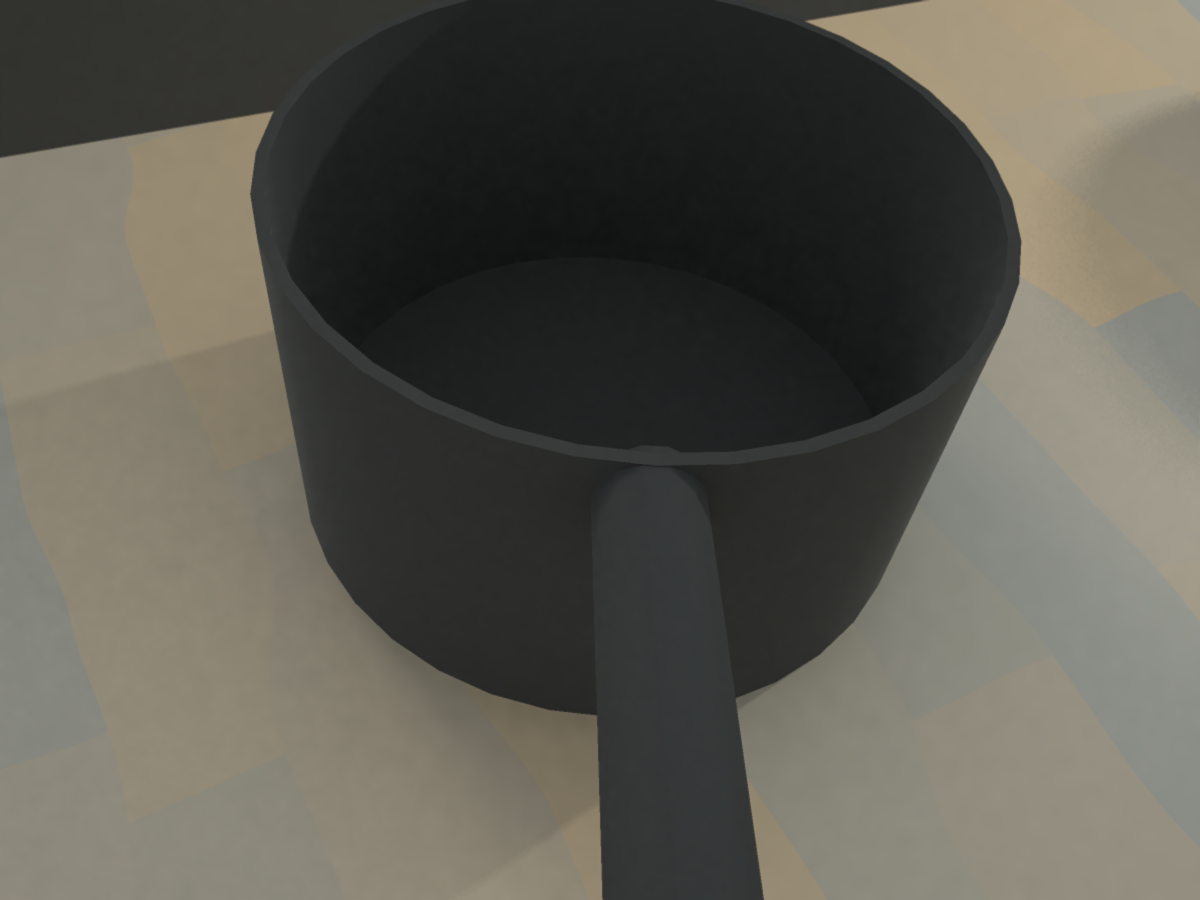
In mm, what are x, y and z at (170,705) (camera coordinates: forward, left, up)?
(292, 99, -59)

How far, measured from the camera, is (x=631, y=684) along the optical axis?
7.43 inches

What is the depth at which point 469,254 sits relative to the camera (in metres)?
0.39

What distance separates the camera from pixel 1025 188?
45.4 centimetres

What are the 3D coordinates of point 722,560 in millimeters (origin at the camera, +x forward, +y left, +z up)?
(253, -25, -22)

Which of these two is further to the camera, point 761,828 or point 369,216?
point 369,216

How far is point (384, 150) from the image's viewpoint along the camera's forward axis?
1.104 feet

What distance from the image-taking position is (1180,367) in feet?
1.30

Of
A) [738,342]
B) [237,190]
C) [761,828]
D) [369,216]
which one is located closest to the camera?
[761,828]

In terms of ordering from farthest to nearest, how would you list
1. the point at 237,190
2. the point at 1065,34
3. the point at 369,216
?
the point at 1065,34
the point at 237,190
the point at 369,216

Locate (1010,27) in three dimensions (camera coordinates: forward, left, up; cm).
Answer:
(52.8, -17.1, 17.6)

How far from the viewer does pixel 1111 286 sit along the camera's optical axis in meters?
0.42

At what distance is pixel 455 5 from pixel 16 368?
0.525 ft

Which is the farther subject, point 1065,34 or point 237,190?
point 1065,34

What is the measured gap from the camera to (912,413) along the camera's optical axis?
0.793ft

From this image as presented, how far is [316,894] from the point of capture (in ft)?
0.87

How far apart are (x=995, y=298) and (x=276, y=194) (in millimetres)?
161

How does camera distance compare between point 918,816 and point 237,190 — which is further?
point 237,190

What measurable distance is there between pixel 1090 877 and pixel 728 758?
5.82 inches

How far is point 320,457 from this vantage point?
0.28 metres

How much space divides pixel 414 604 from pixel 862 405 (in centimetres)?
15.2

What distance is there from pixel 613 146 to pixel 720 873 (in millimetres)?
255

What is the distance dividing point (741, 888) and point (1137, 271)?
333 mm
